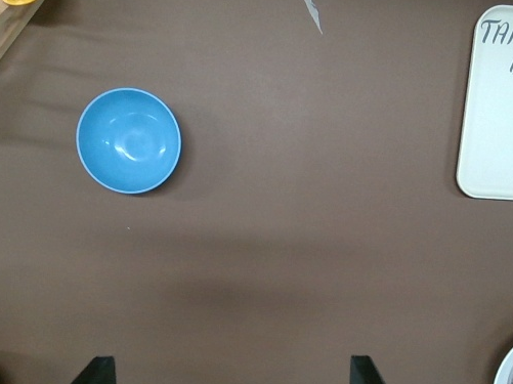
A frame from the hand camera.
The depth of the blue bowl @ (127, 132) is 54.5 centimetres.
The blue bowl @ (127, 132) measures 13.2 centimetres across.
